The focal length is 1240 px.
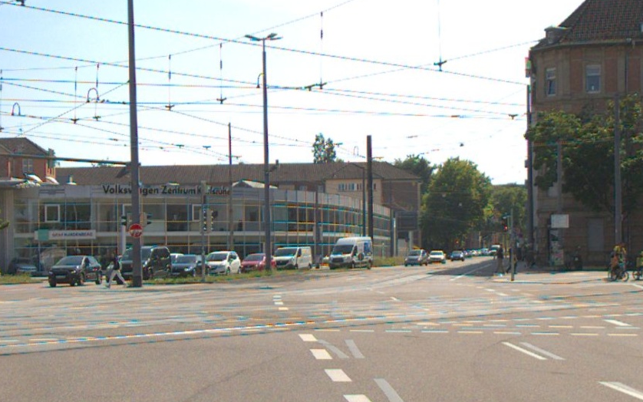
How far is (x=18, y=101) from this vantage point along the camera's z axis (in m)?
31.5

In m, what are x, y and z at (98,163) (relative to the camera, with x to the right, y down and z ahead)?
(-10.08, -1.63, 55.69)

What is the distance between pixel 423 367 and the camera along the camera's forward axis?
57.1ft

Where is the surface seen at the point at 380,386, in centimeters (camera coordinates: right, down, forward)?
(73, 216, 1514)

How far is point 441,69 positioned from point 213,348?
1220 centimetres

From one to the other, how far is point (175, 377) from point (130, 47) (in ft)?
136

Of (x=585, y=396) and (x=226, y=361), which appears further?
(x=226, y=361)

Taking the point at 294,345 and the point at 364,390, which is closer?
the point at 364,390

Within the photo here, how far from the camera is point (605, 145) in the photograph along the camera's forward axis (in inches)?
3194

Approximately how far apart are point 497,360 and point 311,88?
593 inches

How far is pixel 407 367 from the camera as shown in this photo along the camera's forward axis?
1747 cm

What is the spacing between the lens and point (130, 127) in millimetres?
55409

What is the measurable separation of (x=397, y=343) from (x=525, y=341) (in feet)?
7.88

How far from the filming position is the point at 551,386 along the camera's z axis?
15.1 m

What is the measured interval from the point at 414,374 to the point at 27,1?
9.17 meters

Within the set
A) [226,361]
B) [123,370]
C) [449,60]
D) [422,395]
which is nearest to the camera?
[422,395]

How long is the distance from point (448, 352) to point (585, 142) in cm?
6260

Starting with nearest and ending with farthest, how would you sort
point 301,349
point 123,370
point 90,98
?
1. point 123,370
2. point 301,349
3. point 90,98

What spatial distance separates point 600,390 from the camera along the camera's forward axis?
586 inches

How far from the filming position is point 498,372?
1691cm

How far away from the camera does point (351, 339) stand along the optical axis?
866 inches

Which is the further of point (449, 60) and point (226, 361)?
point (449, 60)

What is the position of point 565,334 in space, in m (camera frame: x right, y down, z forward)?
(4.52, 2.38, 23.38)
